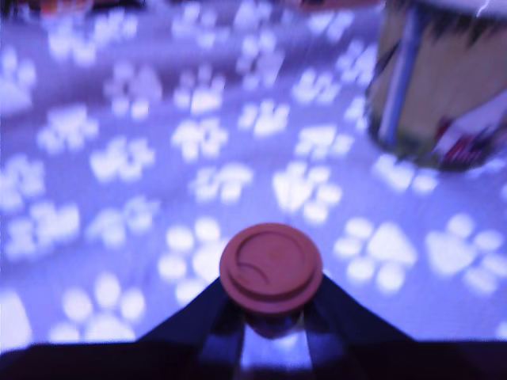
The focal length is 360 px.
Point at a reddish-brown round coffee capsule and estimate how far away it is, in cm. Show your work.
Location: (270, 263)
Endpoints: (220, 269), (322, 269)
Size in pixels = 322 - 220 = 102 px
Actual size: about 2.8 cm
Depth = focal length * actual size / size in pixels = 360 * 2.8 / 102 = 9.9 cm
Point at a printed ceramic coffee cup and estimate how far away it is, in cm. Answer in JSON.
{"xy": [437, 107], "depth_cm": 15.8}
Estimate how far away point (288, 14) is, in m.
0.28
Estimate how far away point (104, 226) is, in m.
0.16
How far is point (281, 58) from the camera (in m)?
0.23
